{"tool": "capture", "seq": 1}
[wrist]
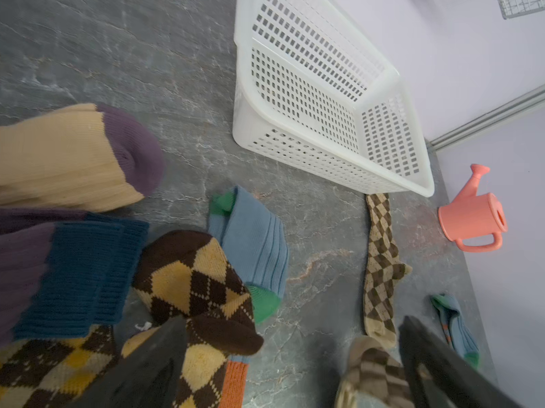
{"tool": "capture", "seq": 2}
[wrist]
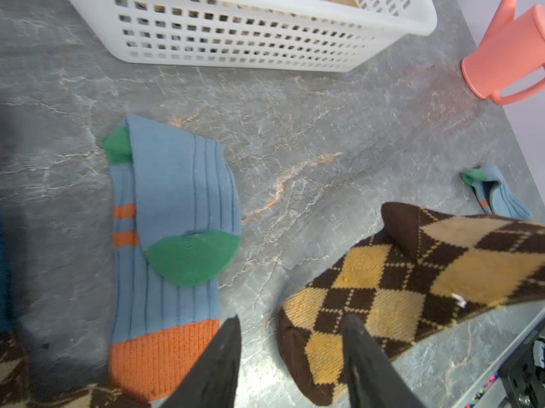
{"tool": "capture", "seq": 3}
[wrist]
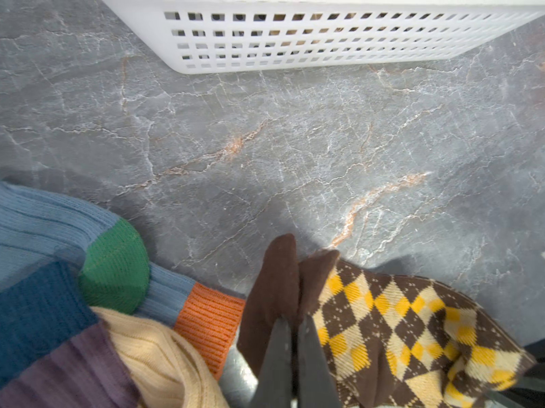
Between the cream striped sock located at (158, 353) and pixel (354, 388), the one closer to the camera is the cream striped sock located at (158, 353).
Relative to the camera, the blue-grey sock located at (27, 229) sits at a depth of 5.8 in.
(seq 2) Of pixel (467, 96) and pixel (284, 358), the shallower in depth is pixel (284, 358).
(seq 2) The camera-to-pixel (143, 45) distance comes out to 7.4 in.
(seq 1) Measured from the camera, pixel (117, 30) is 10.0 in away.
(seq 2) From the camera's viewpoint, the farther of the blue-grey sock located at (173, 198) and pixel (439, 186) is pixel (439, 186).
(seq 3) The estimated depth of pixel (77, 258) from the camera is 6.1 in.
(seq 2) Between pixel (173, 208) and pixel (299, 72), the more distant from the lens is pixel (299, 72).
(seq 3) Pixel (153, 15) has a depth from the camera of 4.3 in.
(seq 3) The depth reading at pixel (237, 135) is 7.3 in.
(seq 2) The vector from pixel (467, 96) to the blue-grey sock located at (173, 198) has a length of 22.4 in.
